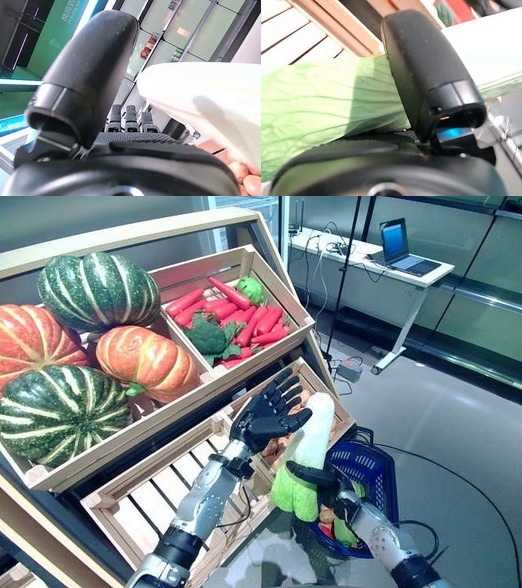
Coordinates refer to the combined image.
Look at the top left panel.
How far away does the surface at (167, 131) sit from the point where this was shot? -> ~1.59 m
